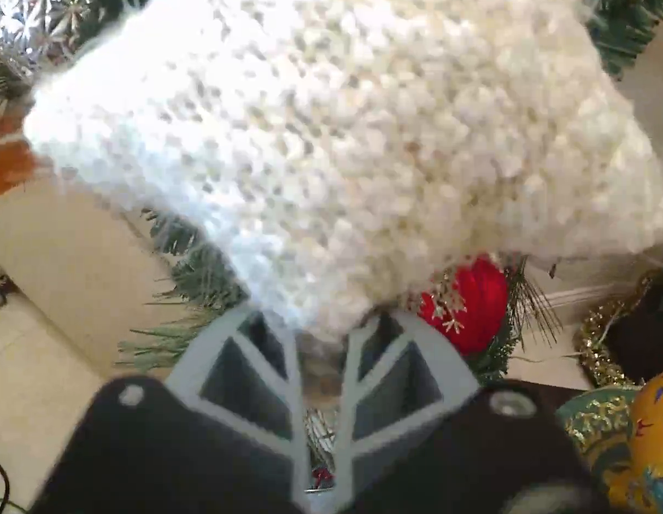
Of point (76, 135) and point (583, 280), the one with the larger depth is point (583, 280).
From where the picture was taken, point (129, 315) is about 4ft away.
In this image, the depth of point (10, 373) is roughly 4ft.
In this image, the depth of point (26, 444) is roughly 4ft.
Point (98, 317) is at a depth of 4ft.
